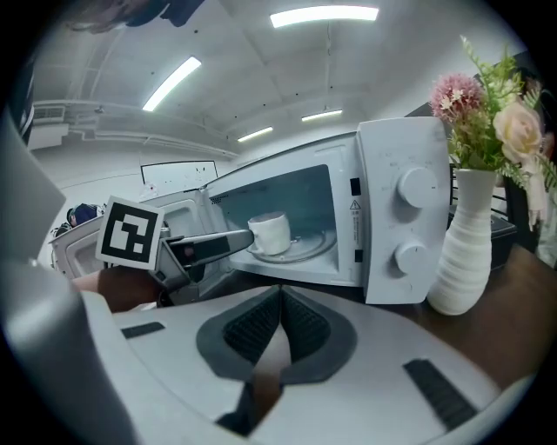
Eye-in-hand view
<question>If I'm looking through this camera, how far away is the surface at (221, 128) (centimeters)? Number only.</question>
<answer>381.1</answer>
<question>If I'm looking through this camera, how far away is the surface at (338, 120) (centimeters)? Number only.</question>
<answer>360.0</answer>
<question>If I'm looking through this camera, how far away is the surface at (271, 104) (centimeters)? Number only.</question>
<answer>325.4</answer>
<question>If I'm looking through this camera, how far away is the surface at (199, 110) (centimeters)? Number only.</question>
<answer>257.9</answer>
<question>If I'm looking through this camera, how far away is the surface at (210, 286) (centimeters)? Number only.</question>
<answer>29.1</answer>
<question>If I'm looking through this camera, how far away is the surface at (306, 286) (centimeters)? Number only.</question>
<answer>25.0</answer>
